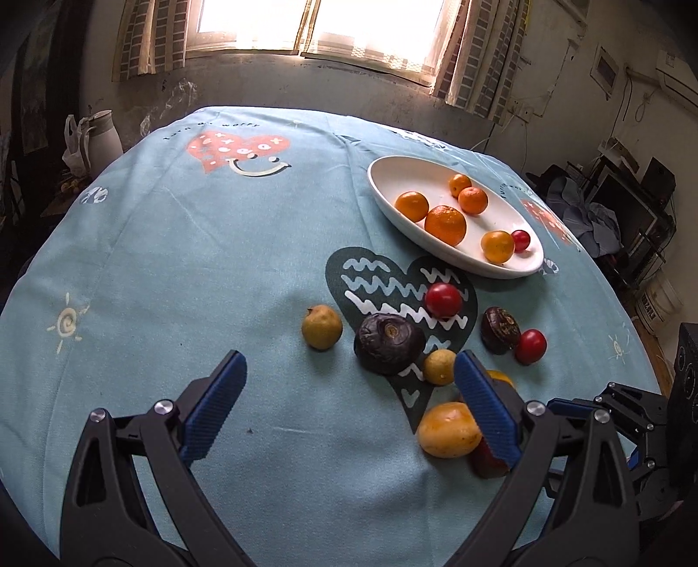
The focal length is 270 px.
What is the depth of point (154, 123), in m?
0.67
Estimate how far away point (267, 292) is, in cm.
18.8
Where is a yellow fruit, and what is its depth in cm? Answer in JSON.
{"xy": [447, 430], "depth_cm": 12.3}
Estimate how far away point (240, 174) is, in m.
0.28
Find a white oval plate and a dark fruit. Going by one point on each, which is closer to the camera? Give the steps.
White oval plate: pixel (388, 207), depth ≈ 25.4 cm
Dark fruit: pixel (388, 343), depth ≈ 16.5 cm
Comparison: 16.5 < 25.4
Closer: dark fruit
